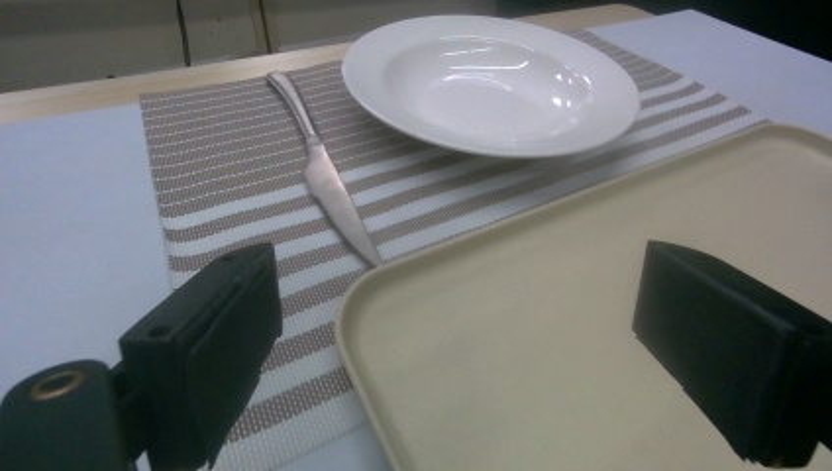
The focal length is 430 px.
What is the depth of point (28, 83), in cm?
107.7
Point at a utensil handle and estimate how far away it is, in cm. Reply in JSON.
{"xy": [279, 79], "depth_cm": 34.3}
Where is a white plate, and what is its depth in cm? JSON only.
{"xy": [483, 83], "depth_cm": 35.6}
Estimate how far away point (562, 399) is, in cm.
17.6
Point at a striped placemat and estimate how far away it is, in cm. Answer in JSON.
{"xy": [428, 191], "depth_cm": 26.3}
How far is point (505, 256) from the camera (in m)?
0.23
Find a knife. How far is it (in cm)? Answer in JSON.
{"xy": [322, 175], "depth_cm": 26.2}
